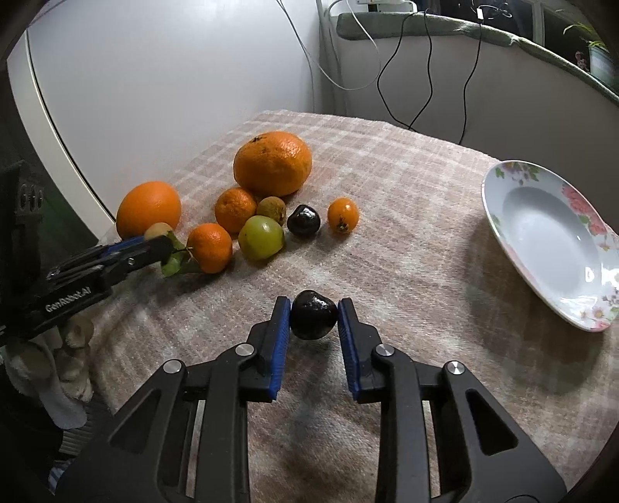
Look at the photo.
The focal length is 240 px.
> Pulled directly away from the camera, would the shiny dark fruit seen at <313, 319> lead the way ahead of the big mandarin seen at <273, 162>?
no
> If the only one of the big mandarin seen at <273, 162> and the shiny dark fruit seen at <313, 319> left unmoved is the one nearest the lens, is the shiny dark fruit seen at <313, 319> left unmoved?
yes
